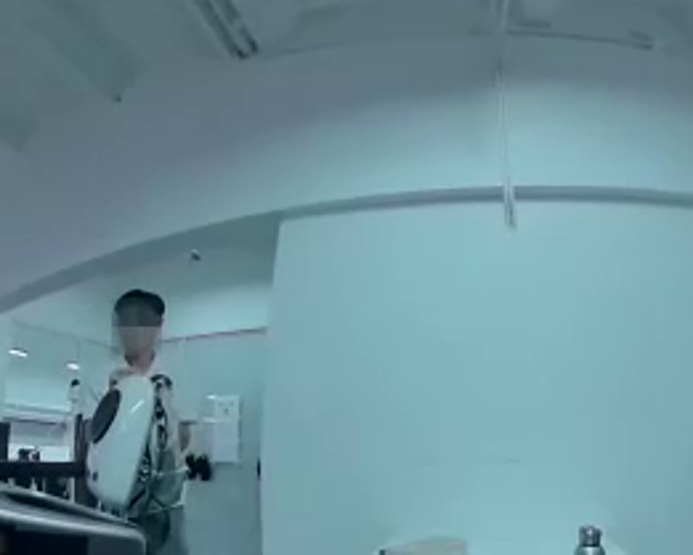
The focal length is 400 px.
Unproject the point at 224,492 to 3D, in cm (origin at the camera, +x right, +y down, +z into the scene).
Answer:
(-131.8, 197.2, 371.3)

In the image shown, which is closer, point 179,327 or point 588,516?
point 588,516

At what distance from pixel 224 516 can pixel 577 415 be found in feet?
11.99

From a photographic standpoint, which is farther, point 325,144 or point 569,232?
point 325,144

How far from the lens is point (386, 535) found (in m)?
1.31

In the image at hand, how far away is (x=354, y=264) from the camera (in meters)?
1.85

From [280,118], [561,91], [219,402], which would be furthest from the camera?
[219,402]

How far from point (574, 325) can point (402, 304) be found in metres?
0.70

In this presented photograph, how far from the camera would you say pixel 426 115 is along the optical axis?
6.639 ft

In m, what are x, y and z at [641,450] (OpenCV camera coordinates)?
(1.038, 0.568, 1.081)

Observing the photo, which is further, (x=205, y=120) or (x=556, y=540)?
(x=205, y=120)

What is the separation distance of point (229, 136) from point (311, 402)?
63.37 inches

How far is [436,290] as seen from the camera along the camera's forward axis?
65.02 inches

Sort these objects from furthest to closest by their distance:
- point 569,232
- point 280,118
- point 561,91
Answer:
point 280,118
point 561,91
point 569,232

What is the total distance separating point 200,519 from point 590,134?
4489mm

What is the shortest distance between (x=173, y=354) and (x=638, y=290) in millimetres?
4506

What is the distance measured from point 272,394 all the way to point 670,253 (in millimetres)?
1794

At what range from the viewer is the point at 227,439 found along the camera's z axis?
3916 mm

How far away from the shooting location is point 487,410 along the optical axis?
1368 millimetres

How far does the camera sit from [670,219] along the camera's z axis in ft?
4.69

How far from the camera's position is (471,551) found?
3.388 feet

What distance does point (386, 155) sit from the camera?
1.99 meters

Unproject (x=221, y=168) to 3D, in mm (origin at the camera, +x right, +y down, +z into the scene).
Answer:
(-675, -593, 2372)
